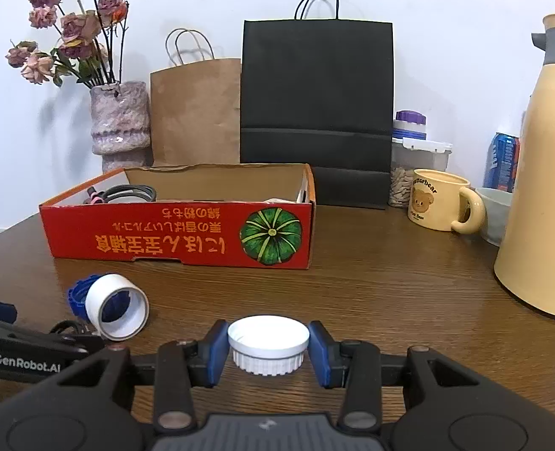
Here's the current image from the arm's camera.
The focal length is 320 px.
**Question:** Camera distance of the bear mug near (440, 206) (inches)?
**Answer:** roughly 16.3 in

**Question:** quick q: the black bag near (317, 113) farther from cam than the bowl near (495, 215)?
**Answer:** yes

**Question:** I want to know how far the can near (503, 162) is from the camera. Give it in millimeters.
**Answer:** roughly 498 mm

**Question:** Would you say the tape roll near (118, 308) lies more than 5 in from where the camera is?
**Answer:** yes

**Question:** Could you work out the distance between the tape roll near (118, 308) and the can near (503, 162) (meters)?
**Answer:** roughly 0.665 m

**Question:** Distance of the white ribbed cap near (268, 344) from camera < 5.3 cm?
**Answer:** no

